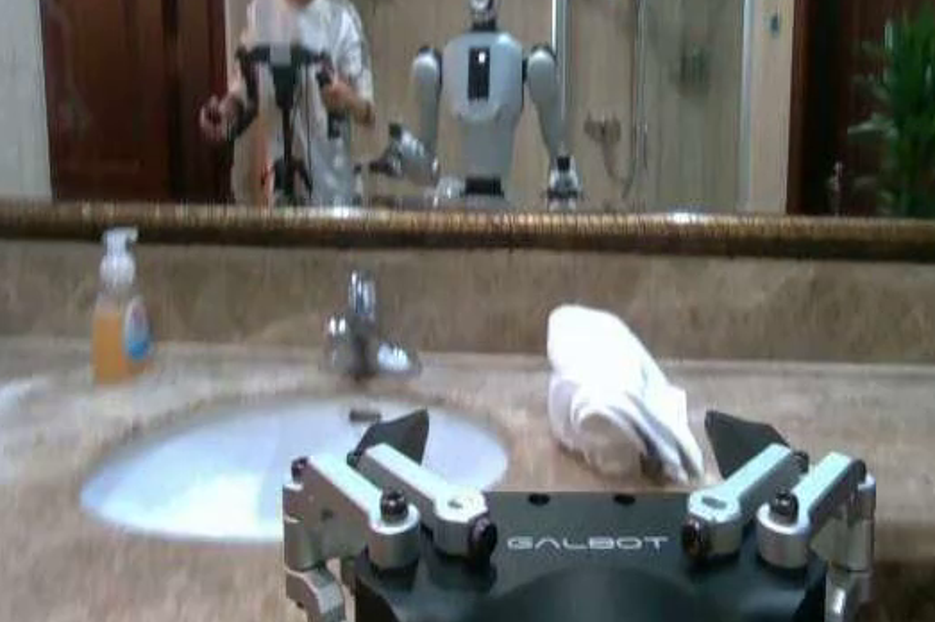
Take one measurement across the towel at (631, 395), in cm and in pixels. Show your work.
True size ≈ 15.9 cm
Opposite edges: (547, 395), (685, 395)
Apparent size = 685 - 547 = 138 px
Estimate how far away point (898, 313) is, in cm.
87.2
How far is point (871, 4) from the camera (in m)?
1.702
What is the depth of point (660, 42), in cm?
315.6
